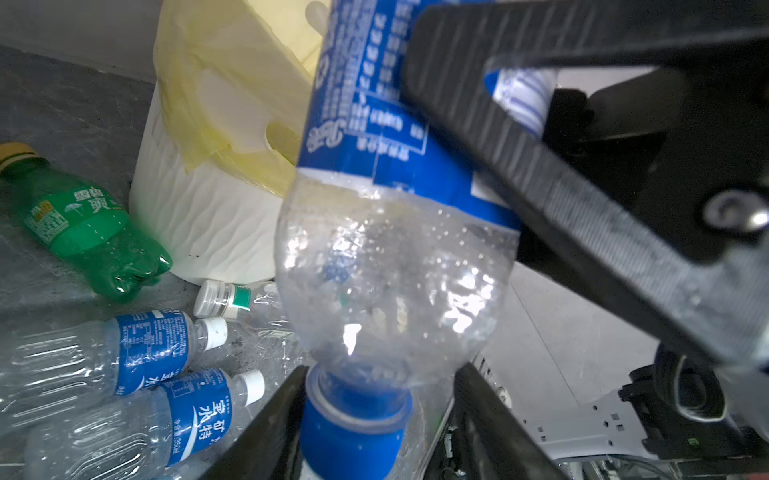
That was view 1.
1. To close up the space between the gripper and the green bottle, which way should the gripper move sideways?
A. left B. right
A. left
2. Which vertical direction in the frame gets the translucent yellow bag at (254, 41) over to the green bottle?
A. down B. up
A. down
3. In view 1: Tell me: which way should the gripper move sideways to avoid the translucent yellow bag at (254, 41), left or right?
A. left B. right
B. right
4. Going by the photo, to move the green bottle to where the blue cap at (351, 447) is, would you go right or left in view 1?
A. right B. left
A. right
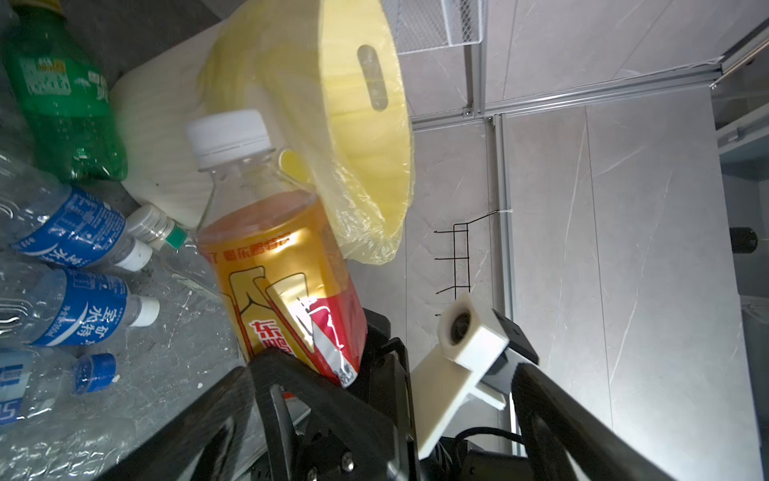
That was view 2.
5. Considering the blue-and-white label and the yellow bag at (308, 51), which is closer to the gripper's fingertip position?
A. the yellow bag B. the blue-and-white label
A. the yellow bag
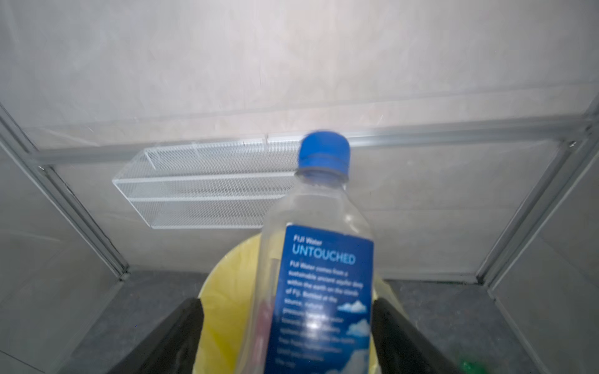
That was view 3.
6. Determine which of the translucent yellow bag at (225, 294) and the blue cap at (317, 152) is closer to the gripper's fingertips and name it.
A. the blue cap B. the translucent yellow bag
A. the blue cap
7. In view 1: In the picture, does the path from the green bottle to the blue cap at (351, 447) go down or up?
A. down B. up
A. down
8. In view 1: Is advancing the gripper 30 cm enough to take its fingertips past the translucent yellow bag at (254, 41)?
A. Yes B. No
A. Yes
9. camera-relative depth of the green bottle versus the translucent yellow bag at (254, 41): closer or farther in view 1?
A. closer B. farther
B. farther
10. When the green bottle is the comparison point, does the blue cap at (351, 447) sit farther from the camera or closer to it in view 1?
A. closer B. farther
A. closer
